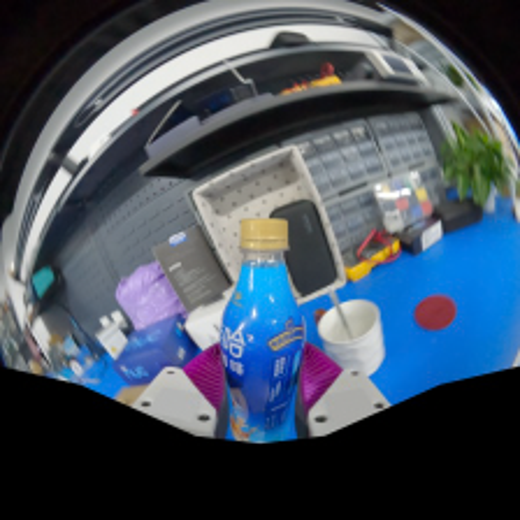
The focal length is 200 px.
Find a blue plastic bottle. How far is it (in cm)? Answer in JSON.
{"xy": [263, 342], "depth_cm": 9.2}
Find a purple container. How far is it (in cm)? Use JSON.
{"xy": [149, 295], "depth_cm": 50.0}
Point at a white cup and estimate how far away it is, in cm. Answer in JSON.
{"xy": [351, 328], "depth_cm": 27.0}
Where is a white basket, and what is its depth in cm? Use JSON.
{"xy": [251, 196], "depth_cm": 48.8}
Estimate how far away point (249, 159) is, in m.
0.46
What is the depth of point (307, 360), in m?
0.11
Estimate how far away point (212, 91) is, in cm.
45.1
